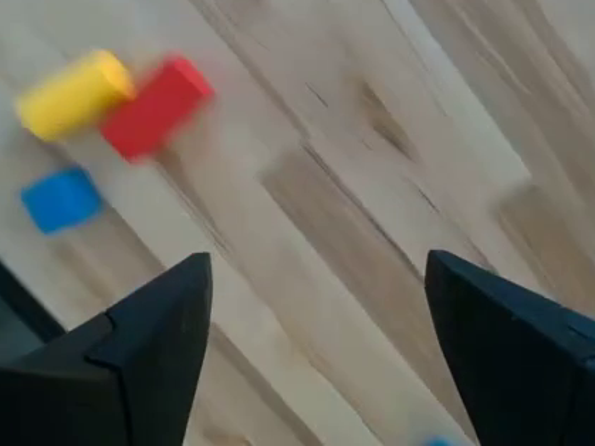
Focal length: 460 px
**Question:** If the camera image were accidentally flipped horizontally twice, which side of the gripper would the blue block at [61, 198] be on, left or right?
**Answer:** Left

**Question:** Which side of the image centre is crowded by the yellow cylinder at [90, 88], left or right?
**Answer:** Left

**Question:** If the photo were read like a map with north at the top, which of the blue block at [61, 198] or the yellow cylinder at [90, 88] would be further south?
**Answer:** The blue block

